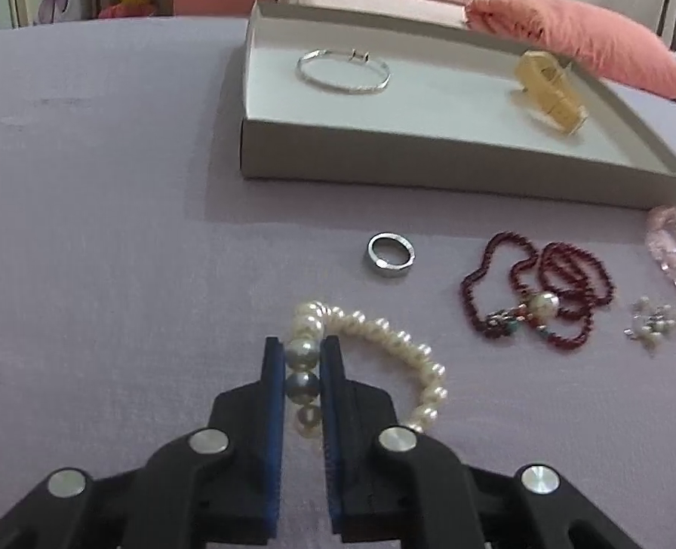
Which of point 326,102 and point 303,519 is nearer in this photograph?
point 303,519

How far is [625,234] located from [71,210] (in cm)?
32.0

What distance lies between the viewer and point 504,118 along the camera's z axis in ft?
1.064

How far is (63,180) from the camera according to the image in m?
0.205

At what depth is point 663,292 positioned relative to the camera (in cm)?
22.8

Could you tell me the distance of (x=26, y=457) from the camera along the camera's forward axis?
0.391 feet

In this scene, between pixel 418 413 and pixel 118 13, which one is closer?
pixel 418 413

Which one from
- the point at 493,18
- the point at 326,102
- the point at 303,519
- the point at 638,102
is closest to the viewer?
the point at 303,519

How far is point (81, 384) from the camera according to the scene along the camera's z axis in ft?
0.465

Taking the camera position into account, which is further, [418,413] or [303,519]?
[418,413]

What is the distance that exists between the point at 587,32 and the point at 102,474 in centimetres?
145.4

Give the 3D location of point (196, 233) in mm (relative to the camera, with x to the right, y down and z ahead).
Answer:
(-62, -18, 198)

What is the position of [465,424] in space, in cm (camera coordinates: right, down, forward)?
(4.7, 5.5, 16.0)

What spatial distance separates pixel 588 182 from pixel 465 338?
5.79 inches

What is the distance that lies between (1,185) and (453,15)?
1707 millimetres

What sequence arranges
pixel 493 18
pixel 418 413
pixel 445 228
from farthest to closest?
pixel 493 18
pixel 445 228
pixel 418 413

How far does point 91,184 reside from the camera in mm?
207

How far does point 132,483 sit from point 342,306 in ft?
0.417

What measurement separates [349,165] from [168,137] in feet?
0.345

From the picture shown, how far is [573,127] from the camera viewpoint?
1.059ft

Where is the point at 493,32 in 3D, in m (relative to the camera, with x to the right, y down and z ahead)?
(0.543, -0.804, 1.350)

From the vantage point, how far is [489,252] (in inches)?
8.65

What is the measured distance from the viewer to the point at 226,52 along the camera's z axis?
330 mm
